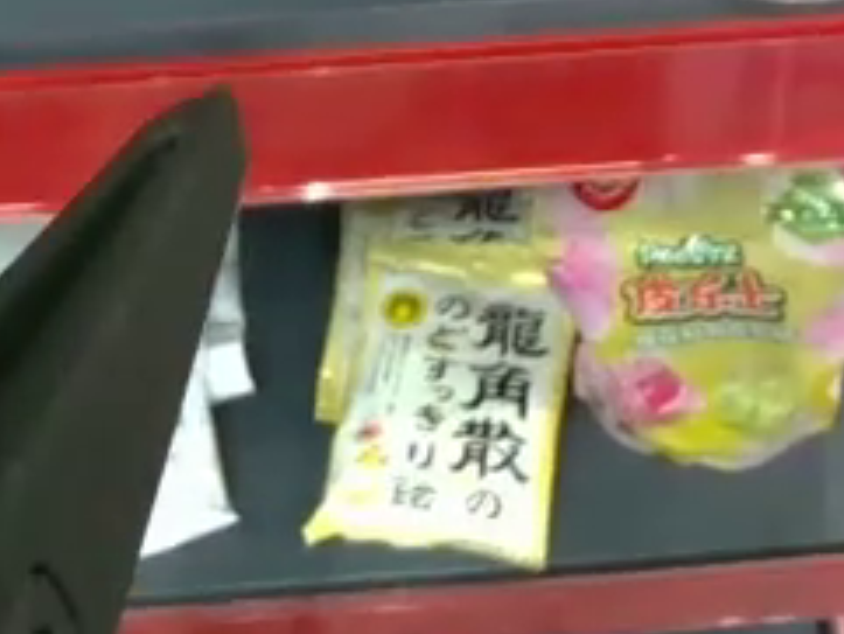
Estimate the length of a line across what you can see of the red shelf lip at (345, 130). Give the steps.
Real size ≈ 3.8 cm
Opposite edges: (339, 51), (350, 194)
Apparent size = √((350 − 339)² + (194 − 51)²) = 143 px
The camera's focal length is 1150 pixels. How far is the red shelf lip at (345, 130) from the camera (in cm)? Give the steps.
Distance from the camera = focal length × real size / apparent size = 1150 × 3.8 / 143 = 30.6 cm
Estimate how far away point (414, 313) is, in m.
0.688
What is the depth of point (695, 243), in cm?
55.5
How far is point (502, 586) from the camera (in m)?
0.623
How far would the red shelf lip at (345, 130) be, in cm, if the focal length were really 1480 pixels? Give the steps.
Distance from the camera = focal length × real size / apparent size = 1480 × 3.8 / 143 = 39.3 cm
